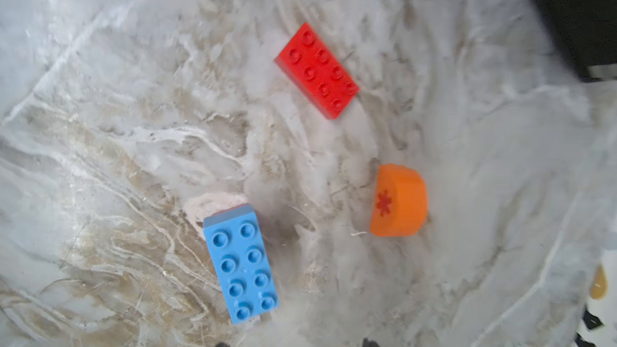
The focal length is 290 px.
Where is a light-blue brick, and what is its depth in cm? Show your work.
Position in the image: (232, 228)
Opposite edges: (215, 271), (266, 255)
Span in pixels = √((266 − 215)² + (271 − 255)²) = 53 px
Physical span ≈ 3.1 cm
Distance = focal length × physical span / span in pixels = 290 × 3.1 / 53 = 17.0 cm
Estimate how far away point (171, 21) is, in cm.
20.4
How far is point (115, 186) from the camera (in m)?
0.217
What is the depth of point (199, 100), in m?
0.220
